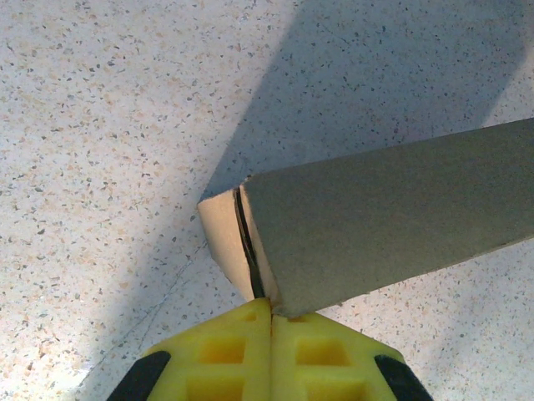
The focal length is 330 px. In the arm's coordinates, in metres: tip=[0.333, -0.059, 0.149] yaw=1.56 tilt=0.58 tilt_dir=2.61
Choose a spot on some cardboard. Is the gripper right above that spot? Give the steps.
Cardboard: at (314, 236)
Spot straight below the gripper: (220, 264)
Gap right in the picture ≈ 0.009 m
Gap up in the picture ≈ 0.025 m
Picture right, in the arm's axes = (cos(yaw), sin(yaw)) = (cos(1.56), sin(1.56)) = (0.011, 1.000)
Picture up, in the arm's axes = (-sin(yaw), cos(yaw)) = (-1.000, 0.011)
Move = gap right * picture right + gap up * picture up = 0.009 * (0.011, 1.000) + 0.025 * (-1.000, 0.011) = (-0.025, 0.009) m
Target = tip + move = (0.333, -0.059) + (-0.025, 0.009) = (0.308, -0.050) m
Length of the move = sqrt((-0.025)^2 + 0.009^2) = 0.027 m
Lined up (within 0.02 m)? 0.027 >= 0.02, so no
